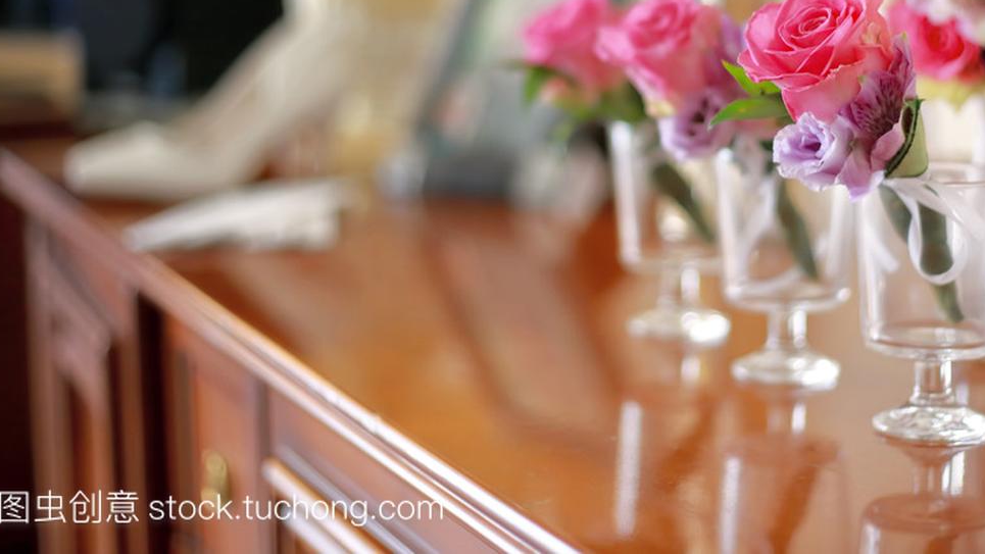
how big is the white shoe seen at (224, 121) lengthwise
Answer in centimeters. About 27.2cm
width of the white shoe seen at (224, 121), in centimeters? About 8.3cm
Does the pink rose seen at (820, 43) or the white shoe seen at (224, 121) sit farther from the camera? The white shoe
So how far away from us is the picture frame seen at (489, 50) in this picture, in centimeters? About 186.1cm
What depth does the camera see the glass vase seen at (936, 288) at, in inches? About 39.3in
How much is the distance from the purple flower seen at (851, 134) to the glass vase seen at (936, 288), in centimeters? About 10.9cm
